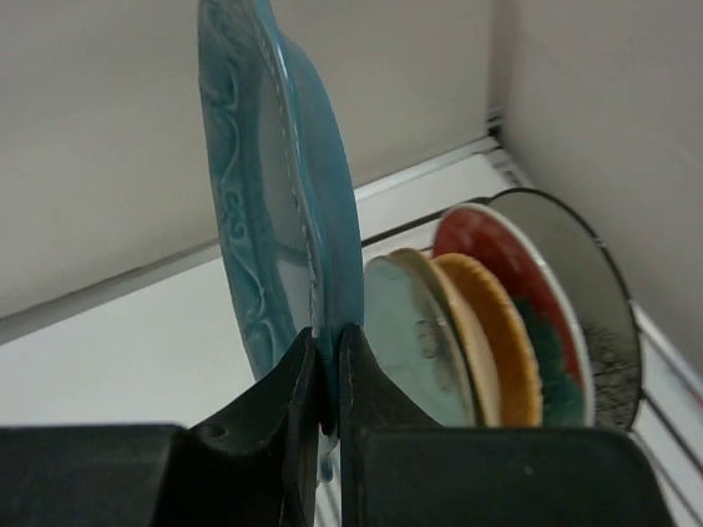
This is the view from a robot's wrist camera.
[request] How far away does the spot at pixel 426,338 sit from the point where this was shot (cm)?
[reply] Approx. 35.3 cm
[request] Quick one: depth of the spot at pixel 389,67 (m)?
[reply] Approx. 0.563 m
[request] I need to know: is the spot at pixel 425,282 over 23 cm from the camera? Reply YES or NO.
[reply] YES
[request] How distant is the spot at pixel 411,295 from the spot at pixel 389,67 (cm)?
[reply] Approx. 32.1 cm
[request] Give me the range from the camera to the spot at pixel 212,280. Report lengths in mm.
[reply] Approx. 598 mm
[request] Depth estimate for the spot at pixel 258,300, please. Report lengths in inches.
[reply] Approx. 10.5 in
